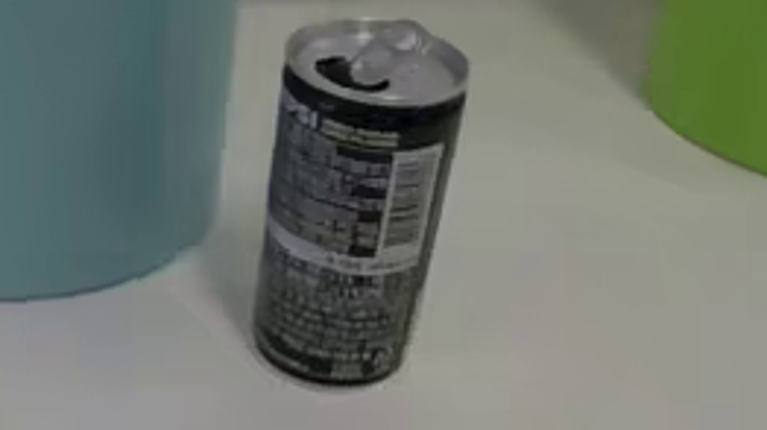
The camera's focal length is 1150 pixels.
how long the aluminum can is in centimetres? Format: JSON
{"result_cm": 11.0}
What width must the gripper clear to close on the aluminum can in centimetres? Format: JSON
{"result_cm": 5.0}
